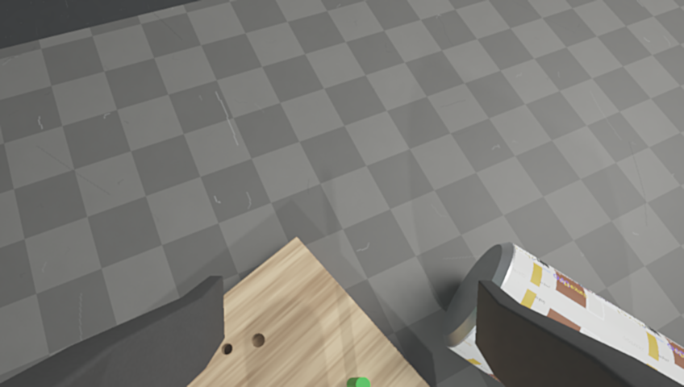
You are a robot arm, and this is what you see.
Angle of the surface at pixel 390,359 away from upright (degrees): 90
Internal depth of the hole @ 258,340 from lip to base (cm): 0.7
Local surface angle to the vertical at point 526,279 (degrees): 79
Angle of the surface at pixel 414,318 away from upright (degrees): 90
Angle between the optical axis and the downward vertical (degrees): 25
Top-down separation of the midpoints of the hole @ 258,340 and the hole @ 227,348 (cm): 1.7
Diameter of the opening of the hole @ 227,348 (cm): 0.6
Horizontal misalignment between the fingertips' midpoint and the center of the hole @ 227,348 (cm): 5.3
